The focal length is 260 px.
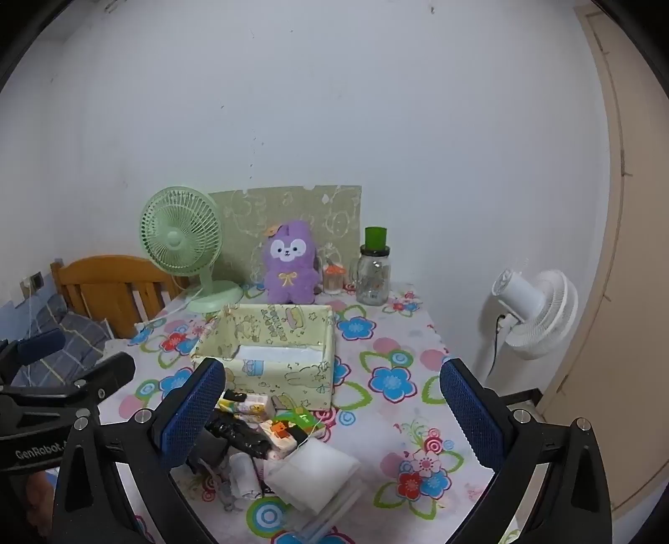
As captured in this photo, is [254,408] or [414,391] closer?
[254,408]

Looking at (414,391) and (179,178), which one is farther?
(179,178)

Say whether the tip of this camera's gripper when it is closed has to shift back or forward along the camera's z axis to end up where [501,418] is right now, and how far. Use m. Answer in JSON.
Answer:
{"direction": "back", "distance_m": 0.069}

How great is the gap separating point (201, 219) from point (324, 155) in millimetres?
355

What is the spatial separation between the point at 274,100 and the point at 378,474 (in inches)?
32.12

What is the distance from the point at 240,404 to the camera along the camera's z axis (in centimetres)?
30.1

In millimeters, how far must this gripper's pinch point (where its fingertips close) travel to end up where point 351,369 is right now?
323

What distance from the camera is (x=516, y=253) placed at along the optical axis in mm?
702

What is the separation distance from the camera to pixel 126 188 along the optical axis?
635 millimetres

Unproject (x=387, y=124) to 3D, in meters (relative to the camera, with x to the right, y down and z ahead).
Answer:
(0.145, -0.430, 0.575)

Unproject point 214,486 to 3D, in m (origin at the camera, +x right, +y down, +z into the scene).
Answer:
(-0.145, 0.244, 0.220)

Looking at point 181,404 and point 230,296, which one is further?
point 230,296

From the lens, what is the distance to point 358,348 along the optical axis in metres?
0.48

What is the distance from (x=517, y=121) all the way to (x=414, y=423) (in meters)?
0.87

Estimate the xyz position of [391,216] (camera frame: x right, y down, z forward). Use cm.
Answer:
(16.4, -19.5, 68.1)

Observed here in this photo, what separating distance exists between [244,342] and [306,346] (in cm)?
12.0

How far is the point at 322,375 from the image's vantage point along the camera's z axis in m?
0.31

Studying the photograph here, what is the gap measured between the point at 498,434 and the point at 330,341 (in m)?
0.30

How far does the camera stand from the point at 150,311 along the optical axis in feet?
2.61

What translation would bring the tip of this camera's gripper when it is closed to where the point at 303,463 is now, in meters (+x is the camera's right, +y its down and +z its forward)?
(-0.033, 0.161, 0.108)

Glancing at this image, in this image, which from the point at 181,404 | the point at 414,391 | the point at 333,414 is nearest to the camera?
the point at 181,404

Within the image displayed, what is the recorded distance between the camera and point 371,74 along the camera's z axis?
512mm

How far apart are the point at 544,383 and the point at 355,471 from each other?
140.3cm

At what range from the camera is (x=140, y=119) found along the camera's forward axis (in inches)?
21.00

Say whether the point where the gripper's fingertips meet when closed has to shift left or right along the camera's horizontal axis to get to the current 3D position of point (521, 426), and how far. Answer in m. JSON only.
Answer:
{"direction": "right", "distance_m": 0.056}

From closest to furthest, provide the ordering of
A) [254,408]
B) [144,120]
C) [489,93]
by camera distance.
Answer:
[254,408] < [489,93] < [144,120]

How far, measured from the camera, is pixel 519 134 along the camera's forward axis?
54.1 cm
